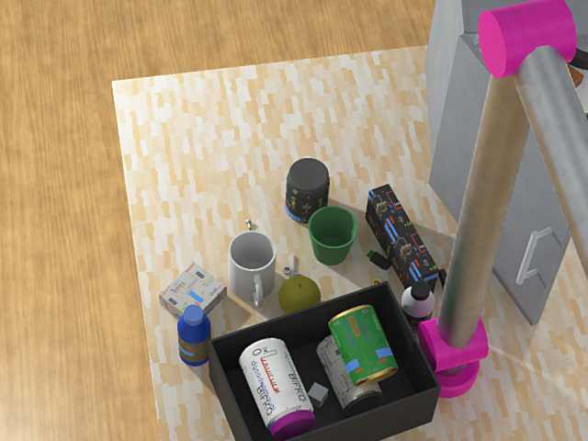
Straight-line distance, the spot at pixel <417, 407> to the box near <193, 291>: 0.4 metres.
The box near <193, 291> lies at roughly 2.3 metres from the camera.
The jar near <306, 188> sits 2.3 metres from the camera.
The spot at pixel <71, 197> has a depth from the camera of 3.4 metres.
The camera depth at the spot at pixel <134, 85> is 2.5 metres.
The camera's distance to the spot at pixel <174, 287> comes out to 2.3 metres.
